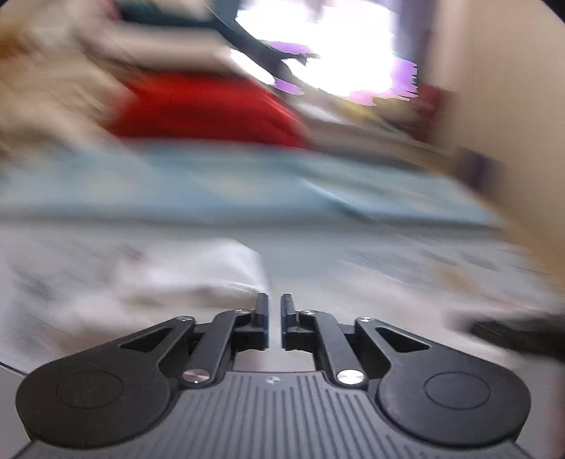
How far back from the lens is pixel (223, 232)? -> about 520 millimetres
What distance is there between pixel (118, 122) and pixel (223, 232)? -> about 452 millimetres
What's the camera depth reading for pixel (384, 337)? -> about 84 millimetres
Which would the camera see as farther away: pixel (344, 249) or pixel (331, 174)? -> pixel (331, 174)
